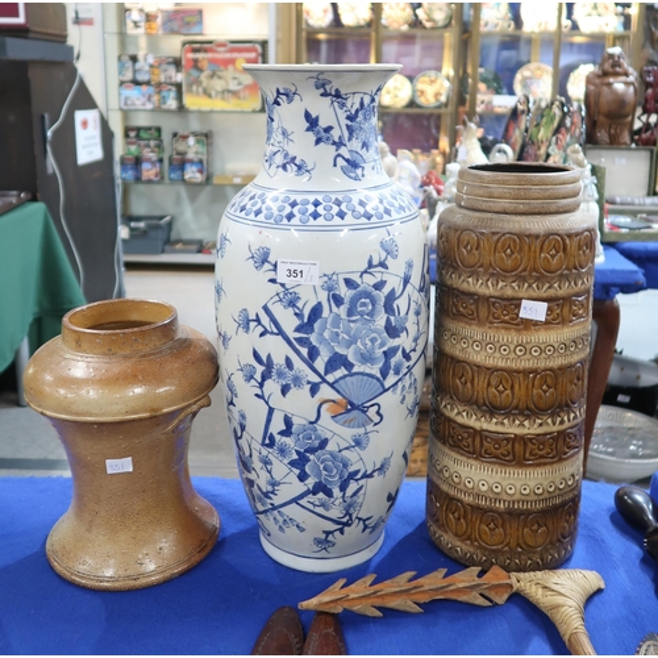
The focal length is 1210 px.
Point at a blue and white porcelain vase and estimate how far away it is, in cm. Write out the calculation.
Position in the image: (323, 317)
Endpoints: (323, 69), (323, 570)
Span in pixels = 570 - 69 = 501 px
Physical span ~ 57.4 cm
Distance = focal length * physical span / span in pixels = 1210 * 57.4 / 501 = 138.6 cm
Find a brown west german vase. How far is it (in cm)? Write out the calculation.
Position in the image: (509, 369)
Endpoints: (502, 566), (521, 163)
Span in pixels = sqrt((521 - 502)**2 + (566 - 163)**2) = 403 px
Physical span ~ 47.3 cm
Distance = focal length * physical span / span in pixels = 1210 * 47.3 / 403 = 142.0 cm
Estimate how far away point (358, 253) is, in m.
1.35
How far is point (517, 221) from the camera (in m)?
1.38
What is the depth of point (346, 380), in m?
1.38
